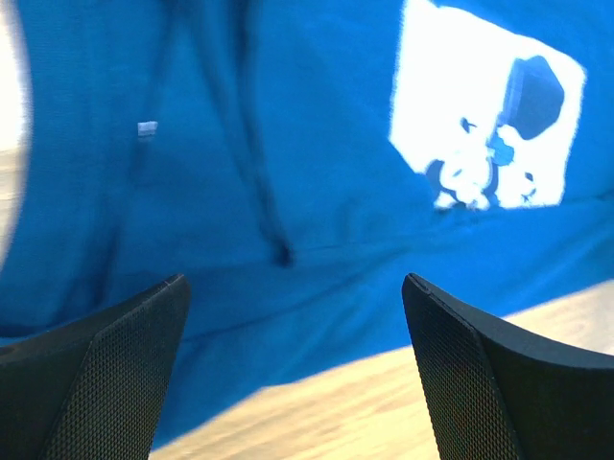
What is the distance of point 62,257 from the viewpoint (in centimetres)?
14.4

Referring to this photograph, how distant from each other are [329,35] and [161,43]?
8.0 centimetres

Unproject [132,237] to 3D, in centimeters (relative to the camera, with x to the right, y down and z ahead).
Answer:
(-7.3, 0.1, 15.5)

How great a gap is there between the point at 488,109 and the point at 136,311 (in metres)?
0.243

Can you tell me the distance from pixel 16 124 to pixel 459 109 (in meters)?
0.225

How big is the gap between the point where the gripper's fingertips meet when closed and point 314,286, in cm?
5.8

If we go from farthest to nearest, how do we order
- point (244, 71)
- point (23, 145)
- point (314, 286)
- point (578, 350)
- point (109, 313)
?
point (314, 286)
point (244, 71)
point (23, 145)
point (109, 313)
point (578, 350)

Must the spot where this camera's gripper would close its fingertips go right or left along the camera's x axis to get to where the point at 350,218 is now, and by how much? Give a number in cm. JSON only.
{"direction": "right", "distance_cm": 2.9}

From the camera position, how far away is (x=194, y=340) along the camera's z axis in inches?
7.01

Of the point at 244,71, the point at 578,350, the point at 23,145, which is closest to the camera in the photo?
the point at 578,350

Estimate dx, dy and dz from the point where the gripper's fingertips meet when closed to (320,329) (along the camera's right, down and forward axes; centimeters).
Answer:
(1.3, 3.5, 6.4)

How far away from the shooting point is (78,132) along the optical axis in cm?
13.9

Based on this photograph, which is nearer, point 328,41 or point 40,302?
point 40,302

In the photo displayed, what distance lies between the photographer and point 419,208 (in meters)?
0.232

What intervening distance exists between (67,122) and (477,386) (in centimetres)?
15.7

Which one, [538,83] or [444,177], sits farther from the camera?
[538,83]

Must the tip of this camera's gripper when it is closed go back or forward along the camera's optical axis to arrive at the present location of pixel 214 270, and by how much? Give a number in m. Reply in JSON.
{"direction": "forward", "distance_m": 0.026}

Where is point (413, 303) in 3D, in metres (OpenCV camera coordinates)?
(0.038, 0.025, 0.135)

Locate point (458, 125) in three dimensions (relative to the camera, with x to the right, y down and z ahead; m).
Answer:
(0.094, -0.069, 0.236)

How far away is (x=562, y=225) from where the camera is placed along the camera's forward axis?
1.054 feet

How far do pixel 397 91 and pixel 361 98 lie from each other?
26mm

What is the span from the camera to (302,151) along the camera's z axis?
186mm

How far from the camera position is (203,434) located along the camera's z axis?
193 mm

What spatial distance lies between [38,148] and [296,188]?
106mm

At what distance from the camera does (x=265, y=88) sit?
0.560 feet

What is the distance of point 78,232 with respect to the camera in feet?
0.475
